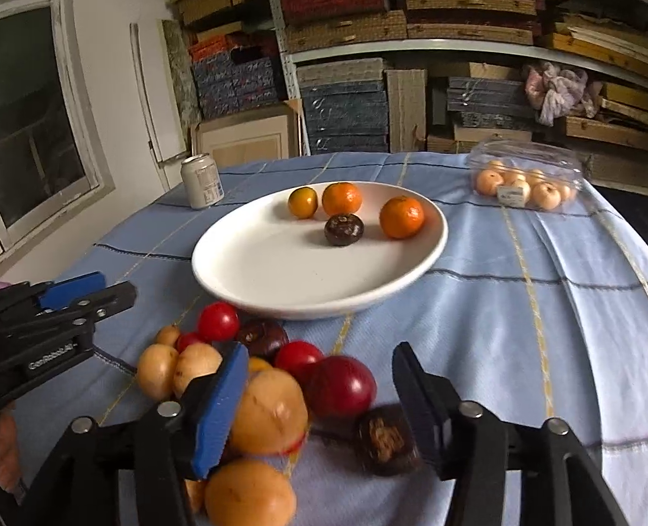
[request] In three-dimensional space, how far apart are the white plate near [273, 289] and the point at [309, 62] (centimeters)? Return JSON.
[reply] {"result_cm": 133.7}
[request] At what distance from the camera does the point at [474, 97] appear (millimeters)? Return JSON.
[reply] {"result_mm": 1040}
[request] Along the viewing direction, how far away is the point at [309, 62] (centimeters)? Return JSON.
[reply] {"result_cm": 122.1}
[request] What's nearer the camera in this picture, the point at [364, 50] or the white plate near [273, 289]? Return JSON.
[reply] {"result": "white plate near [273, 289]"}
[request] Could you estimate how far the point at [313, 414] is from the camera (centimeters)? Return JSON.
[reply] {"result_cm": 17.7}
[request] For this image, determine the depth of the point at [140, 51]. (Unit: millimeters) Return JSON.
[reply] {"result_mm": 1086}
